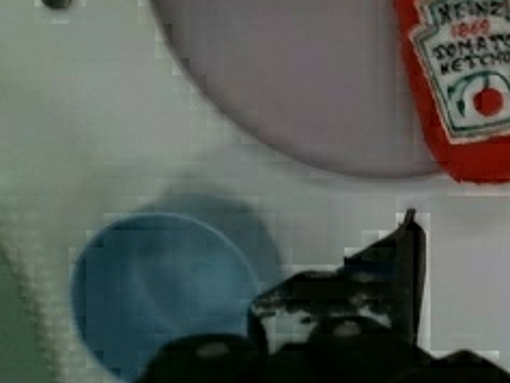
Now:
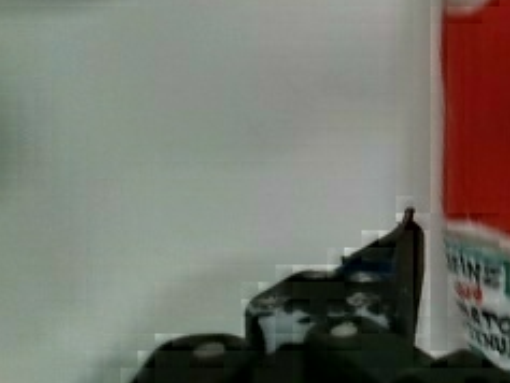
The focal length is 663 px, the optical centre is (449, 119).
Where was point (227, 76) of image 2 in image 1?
out of view
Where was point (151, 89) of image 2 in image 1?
out of view
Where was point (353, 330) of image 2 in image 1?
on the gripper
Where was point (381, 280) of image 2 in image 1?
on the gripper
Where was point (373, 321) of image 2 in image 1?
on the gripper
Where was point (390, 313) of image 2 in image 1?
on the gripper
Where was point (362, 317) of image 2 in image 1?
on the gripper
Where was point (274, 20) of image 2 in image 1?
out of view
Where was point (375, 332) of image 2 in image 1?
on the gripper
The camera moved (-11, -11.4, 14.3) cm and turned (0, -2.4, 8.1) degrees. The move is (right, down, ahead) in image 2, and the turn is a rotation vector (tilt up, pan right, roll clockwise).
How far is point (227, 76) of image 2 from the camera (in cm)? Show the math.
Match in image 1: out of view, so can't triangulate
Depth by eye ≈ 22.6 cm
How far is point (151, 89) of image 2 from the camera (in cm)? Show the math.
Match in image 1: out of view, so can't triangulate
Depth by eye ≈ 22.6 cm
